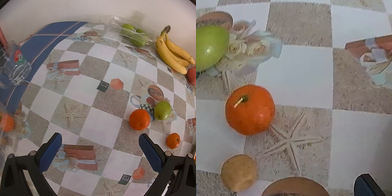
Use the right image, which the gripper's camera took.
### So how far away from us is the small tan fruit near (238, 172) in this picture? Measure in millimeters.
Roughly 134 mm

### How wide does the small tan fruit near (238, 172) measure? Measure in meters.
Roughly 0.027 m

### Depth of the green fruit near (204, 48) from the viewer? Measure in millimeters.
Roughly 164 mm

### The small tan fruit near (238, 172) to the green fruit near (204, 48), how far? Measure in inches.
Roughly 4.2 in

